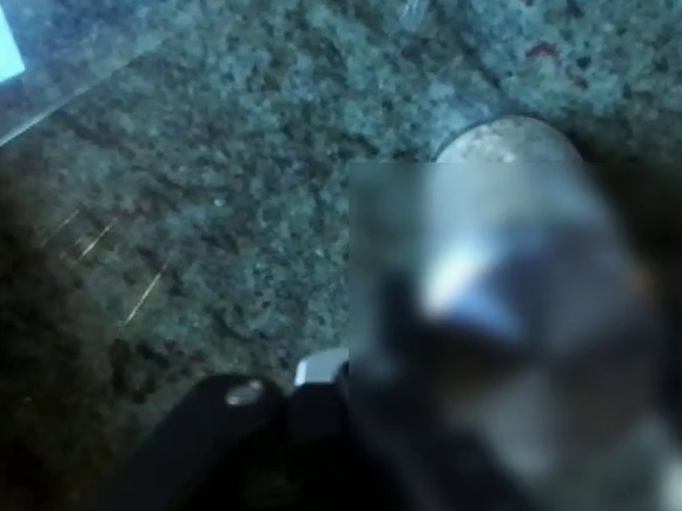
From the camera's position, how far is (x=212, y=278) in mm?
249

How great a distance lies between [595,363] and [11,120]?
16.9cm

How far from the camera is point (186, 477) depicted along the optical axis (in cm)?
10.2

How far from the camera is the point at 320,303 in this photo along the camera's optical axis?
0.817 ft

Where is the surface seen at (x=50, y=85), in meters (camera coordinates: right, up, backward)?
(-0.077, 0.045, -0.231)

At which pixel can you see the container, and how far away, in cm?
(512, 146), 19.7 cm

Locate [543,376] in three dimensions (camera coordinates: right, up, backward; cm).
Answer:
(3.5, -2.1, -14.7)

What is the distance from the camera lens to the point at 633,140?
22.1 centimetres

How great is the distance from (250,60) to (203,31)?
0.01m

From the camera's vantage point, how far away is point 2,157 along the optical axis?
0.24 metres

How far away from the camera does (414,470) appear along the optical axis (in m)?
0.10

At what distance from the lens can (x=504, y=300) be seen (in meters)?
0.14

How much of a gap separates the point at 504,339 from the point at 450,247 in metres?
0.02

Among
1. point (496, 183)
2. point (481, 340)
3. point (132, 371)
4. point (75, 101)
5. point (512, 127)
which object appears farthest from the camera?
point (132, 371)

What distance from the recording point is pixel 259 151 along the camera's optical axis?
232 millimetres

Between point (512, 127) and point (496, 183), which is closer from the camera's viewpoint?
point (496, 183)
